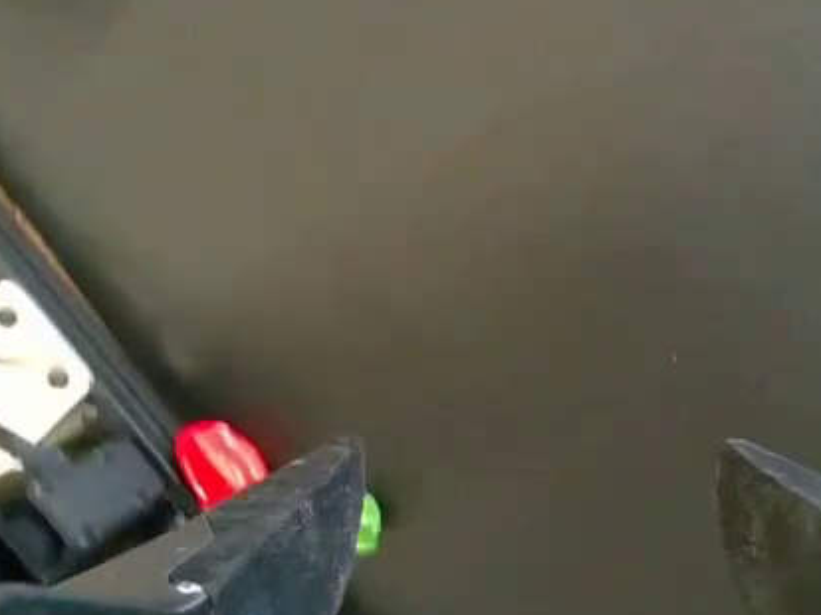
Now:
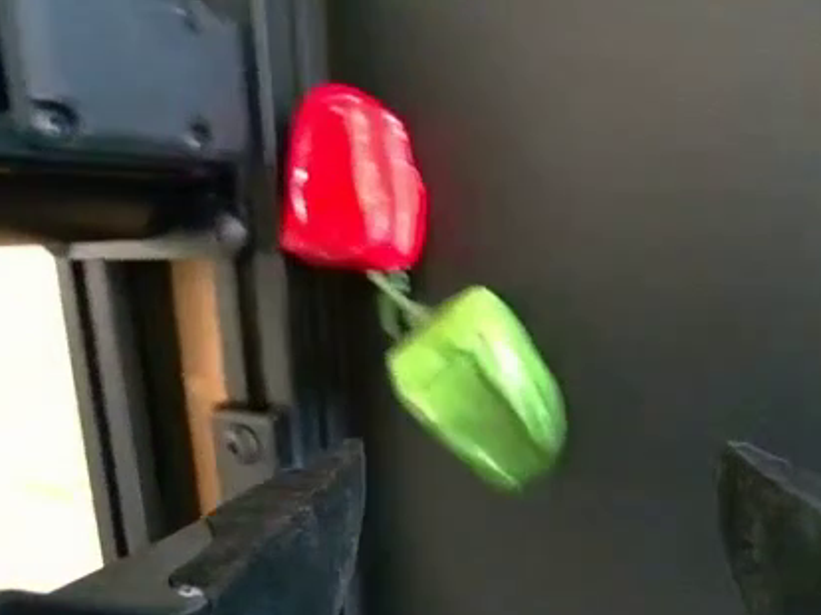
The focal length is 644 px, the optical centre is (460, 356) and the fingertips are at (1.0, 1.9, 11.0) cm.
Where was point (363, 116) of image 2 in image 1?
[210, 434]
